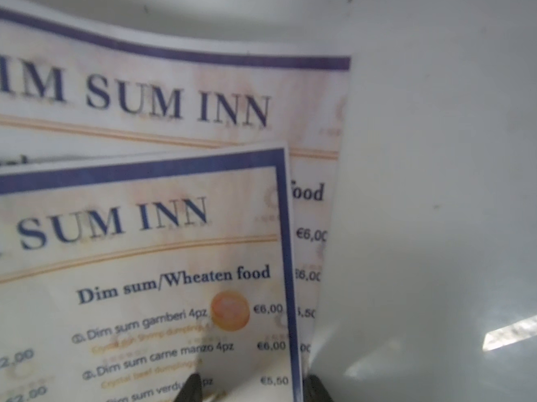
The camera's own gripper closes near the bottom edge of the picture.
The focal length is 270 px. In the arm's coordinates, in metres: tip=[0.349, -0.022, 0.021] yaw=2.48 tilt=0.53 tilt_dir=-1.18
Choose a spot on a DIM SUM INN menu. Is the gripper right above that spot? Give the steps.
DIM SUM INN menu: pixel (96, 278)
Spot straight below the gripper: (263, 387)
Error right in the picture ≈ -0.032 m
Error up in the picture ≈ 0.042 m
Picture right, in the arm's axes = (cos(yaw), sin(yaw)) = (cos(2.48), sin(2.48)) = (-0.789, 0.614)
Picture up, in the arm's axes = (-sin(yaw), cos(yaw)) = (-0.614, -0.789)
Move = error right * picture right + error up * picture up = -0.032 * (-0.789, 0.614) + 0.042 * (-0.614, -0.789) = (-0.001, -0.053) m
Goal = tip + move = (0.349, -0.022) + (-0.001, -0.053) = (0.348, -0.075) m
Length of the move = sqrt((-0.001)^2 + (-0.053)^2) = 0.053 m
Lined up (within 0.02 m)? 0.053 >= 0.02, so no
